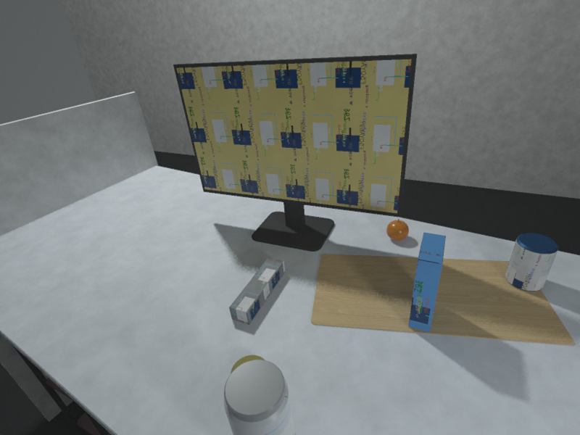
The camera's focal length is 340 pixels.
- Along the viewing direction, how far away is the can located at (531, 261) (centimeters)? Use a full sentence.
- The can located at (531, 261) has a depth from the camera of 70.6 cm.
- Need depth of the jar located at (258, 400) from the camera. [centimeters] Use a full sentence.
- Relative to the camera, the jar located at (258, 400) sits at a depth of 43.6 cm.
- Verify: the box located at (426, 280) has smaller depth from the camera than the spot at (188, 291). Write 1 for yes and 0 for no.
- 1
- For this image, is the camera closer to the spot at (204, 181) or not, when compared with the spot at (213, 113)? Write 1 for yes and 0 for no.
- 0
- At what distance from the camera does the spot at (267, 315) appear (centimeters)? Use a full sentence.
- The spot at (267, 315) has a depth from the camera of 75.1 cm.
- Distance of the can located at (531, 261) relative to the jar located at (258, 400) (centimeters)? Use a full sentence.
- In the real scene, the jar located at (258, 400) and the can located at (531, 261) are separated by 62.4 cm, point to point.
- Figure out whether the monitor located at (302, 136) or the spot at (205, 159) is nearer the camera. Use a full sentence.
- Checking the spot at (205, 159) against the monitor located at (302, 136), the one with less depth is the monitor located at (302, 136).
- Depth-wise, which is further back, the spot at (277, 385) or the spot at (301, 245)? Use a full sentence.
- Between the spot at (277, 385) and the spot at (301, 245), the greater distance from the camera belongs to the spot at (301, 245).
